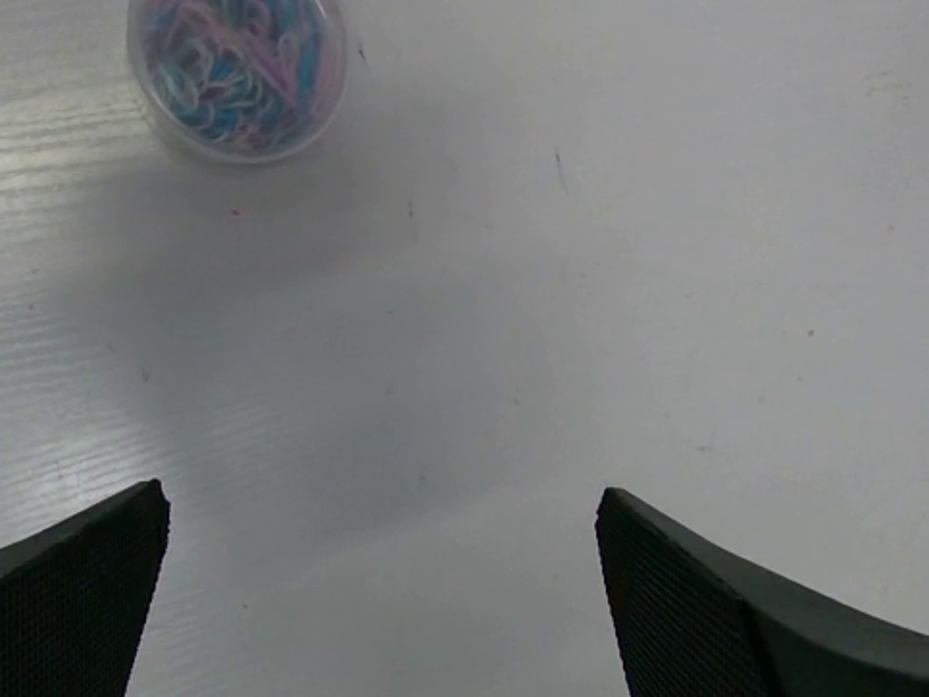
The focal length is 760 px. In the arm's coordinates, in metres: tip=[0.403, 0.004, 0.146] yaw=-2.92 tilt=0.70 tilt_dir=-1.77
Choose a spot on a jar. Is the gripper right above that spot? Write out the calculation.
Jar: pixel (235, 49)
Spot straight below the gripper: (273, 367)
Gap right in the picture ≈ -0.015 m
Gap up in the picture ≈ 0.098 m
Picture right, in the arm's axes = (cos(yaw), sin(yaw)) = (cos(-2.92), sin(-2.92)) = (-0.976, -0.220)
Picture up, in the arm's axes = (-sin(yaw), cos(yaw)) = (0.220, -0.976)
Move = gap right × picture right + gap up × picture up = -0.015 × (-0.976, -0.220) + 0.098 × (0.220, -0.976) = (0.036, -0.092) m
Target = tip + move = (0.403, 0.004) + (0.036, -0.092) = (0.439, -0.088) m
Distance to move = √(0.036² + (-0.092)²) = 0.099 m
Lined up (within 0.02 m)? 0.099 ≥ 0.02, so no
